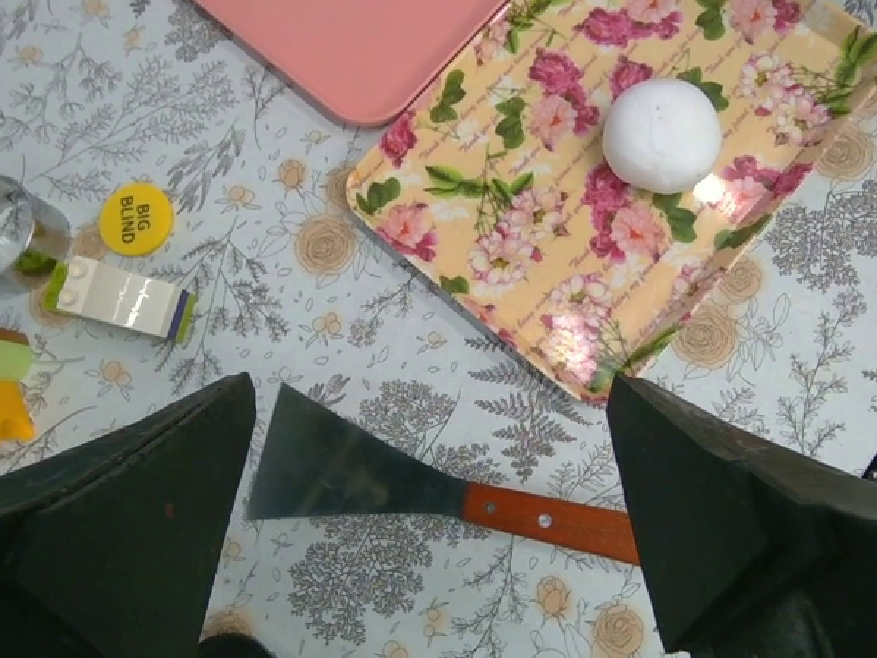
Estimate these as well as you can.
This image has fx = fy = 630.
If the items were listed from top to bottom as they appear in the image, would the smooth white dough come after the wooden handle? no
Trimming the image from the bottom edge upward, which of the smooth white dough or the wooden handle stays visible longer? the smooth white dough
